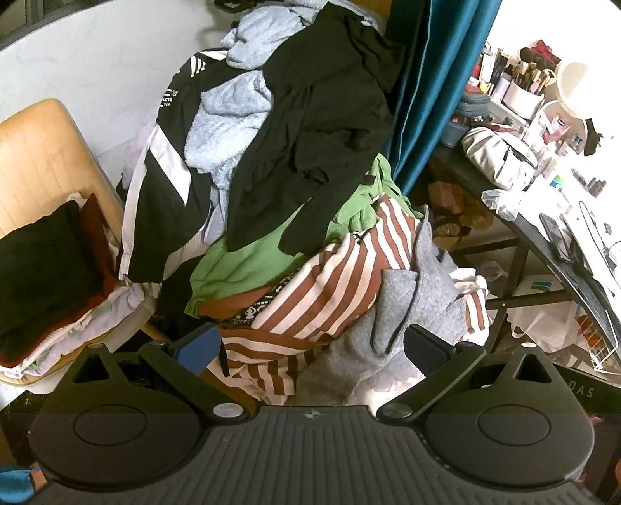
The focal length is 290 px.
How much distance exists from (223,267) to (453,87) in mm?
586

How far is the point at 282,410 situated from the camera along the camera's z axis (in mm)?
61

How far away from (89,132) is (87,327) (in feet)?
4.717

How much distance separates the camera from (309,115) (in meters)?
0.429

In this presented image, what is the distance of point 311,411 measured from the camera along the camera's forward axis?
0.197ft

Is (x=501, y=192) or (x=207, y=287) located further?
(x=501, y=192)

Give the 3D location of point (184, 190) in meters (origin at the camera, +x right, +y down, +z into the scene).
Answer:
(-0.232, -0.119, 0.485)

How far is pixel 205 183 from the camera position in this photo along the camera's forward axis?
488 mm

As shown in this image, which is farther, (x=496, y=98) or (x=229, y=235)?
(x=496, y=98)

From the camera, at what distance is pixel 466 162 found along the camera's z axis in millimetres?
671

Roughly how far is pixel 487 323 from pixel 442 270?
20.4cm

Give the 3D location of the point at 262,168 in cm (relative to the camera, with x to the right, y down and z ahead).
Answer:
(-7.8, -14.0, 44.5)

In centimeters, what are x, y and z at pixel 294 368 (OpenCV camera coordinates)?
(-2.8, 18.2, 44.5)

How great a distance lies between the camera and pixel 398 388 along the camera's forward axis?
1.505 feet

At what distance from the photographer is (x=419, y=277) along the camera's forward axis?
46.8 centimetres

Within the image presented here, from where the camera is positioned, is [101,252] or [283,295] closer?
[283,295]

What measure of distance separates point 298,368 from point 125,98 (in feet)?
5.818

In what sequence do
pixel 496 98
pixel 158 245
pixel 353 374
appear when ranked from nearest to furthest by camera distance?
pixel 353 374 < pixel 158 245 < pixel 496 98

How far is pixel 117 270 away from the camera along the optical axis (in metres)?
0.489

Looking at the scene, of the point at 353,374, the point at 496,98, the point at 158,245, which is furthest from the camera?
the point at 496,98

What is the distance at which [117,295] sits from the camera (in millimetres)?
512

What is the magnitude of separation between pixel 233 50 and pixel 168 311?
0.569 metres

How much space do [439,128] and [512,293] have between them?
0.545 m
